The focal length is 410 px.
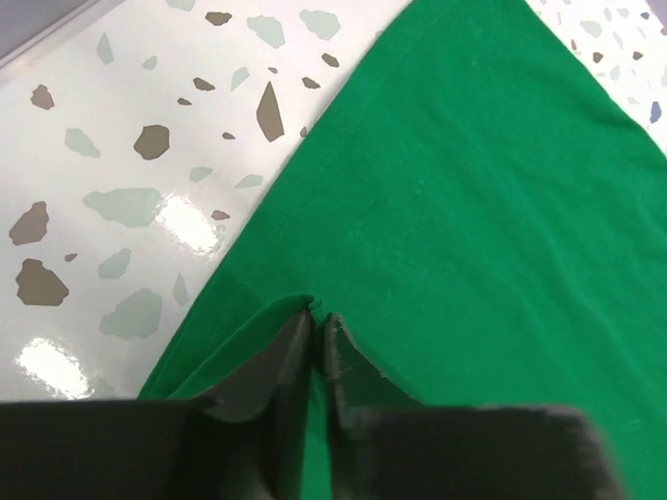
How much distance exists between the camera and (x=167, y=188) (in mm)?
197

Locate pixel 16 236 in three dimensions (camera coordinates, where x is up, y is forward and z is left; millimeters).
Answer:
(7, 173, 140)

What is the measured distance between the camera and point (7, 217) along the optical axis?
0.567ft

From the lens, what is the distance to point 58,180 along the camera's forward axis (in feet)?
0.593

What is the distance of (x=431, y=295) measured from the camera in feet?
0.783

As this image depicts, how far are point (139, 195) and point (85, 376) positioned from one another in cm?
8.5

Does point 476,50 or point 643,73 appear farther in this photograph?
point 643,73

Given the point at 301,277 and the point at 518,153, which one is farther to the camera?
the point at 518,153

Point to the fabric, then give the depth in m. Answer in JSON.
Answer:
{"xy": [469, 188], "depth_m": 0.255}

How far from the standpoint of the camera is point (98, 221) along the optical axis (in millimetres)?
185

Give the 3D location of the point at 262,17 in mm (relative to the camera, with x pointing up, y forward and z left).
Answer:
(130, 222, 43)

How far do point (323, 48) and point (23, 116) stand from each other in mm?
153

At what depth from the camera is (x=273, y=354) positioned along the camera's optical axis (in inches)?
3.94

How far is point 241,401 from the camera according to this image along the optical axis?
2.82 inches

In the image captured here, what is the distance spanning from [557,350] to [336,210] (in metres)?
0.177

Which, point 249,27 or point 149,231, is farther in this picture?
point 249,27

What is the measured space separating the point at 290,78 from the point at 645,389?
32.9 cm

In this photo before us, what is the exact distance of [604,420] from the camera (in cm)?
28.0
